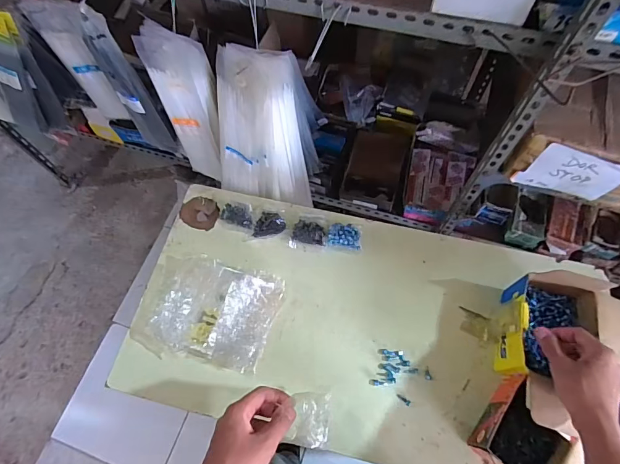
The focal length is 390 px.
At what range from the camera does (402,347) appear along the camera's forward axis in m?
0.647

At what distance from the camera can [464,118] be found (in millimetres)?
1140

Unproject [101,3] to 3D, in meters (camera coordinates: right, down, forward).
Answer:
(-0.635, -0.697, 1.183)

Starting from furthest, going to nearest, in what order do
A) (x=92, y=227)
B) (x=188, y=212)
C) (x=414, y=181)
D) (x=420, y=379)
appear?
(x=92, y=227)
(x=414, y=181)
(x=188, y=212)
(x=420, y=379)

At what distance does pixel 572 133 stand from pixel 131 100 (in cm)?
75.7

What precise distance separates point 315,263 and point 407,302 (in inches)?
6.90

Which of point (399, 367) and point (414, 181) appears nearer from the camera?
point (399, 367)

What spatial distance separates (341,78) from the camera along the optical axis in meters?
1.139

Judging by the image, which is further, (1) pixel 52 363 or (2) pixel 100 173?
(2) pixel 100 173

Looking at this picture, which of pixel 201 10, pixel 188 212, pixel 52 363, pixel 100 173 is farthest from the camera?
pixel 100 173

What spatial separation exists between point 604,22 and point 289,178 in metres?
0.505

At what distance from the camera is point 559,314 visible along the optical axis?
0.624 metres

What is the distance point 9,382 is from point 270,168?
131.3cm

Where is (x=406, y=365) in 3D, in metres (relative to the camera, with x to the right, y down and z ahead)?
(0.157, 0.218, 0.633)

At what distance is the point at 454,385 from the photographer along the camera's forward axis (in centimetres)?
62.4

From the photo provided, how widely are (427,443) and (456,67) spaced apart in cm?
89.7

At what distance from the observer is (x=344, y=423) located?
61.1 cm

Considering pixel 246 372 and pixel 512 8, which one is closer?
pixel 512 8

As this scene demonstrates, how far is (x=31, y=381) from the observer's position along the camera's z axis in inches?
53.15

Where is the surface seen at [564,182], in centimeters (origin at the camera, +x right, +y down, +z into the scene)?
(43.3, -8.4, 66.0)

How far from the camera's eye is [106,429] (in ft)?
4.302

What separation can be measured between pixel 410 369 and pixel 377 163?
632 mm

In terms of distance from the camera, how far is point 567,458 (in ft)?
1.644
